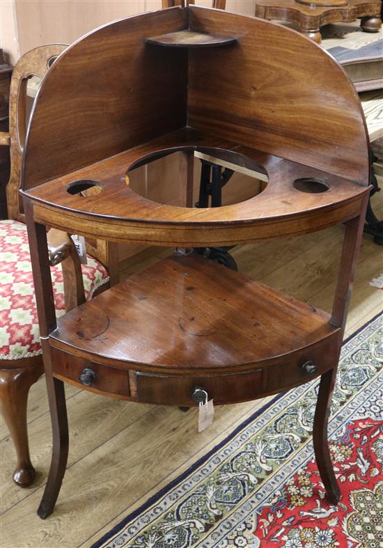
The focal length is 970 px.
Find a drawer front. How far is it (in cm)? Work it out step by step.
Pixel: (187, 386)
Endpoints: (136, 390), (260, 386)
Size in the image = √((260 - 136)² + (390 - 386)²) = 124 px
Actual size ≈ 23.3 cm
Distance from the camera = focal length × actual size / size in the image = 970 × 23.3 / 124 = 182.3 cm
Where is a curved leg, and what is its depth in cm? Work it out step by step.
Pixel: (58, 445)
Endpoints: (47, 517), (59, 380)
Size in the image = √((59 - 47)² + (517 - 380)²) = 138 px
Actual size ≈ 28.1 cm
Distance from the camera = focal length × actual size / size in the image = 970 × 28.1 / 138 = 197.5 cm
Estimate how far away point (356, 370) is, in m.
2.519
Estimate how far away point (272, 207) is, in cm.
166.3
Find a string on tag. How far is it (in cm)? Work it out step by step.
Pixel: (205, 413)
Endpoints: (202, 431), (205, 390)
Size in the image = √((205 - 202)² + (431 - 390)²) = 41 px
Actual size ≈ 7.6 cm
Distance from the camera = focal length × actual size / size in the image = 970 × 7.6 / 41 = 179.8 cm
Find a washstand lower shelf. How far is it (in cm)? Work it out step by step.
Pixel: (191, 338)
Endpoints: (49, 340), (340, 335)
Size in the image = √((340 - 49)² + (340 - 335)²) = 291 px
Actual size ≈ 56.4 cm
Distance from the camera = focal length × actual size / size in the image = 970 × 56.4 / 291 = 188.0 cm
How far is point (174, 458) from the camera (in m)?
2.223
